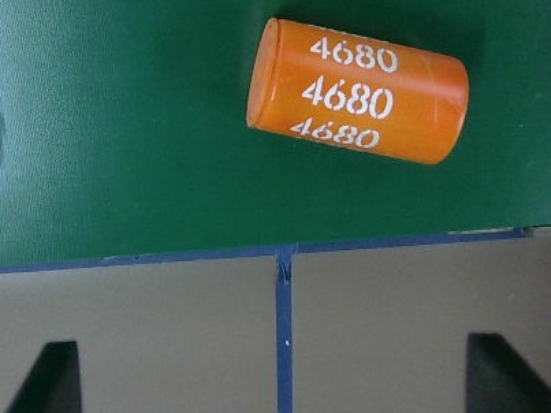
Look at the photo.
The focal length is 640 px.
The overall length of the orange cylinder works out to 85mm.
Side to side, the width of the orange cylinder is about 45mm.
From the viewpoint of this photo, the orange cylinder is 242mm away.
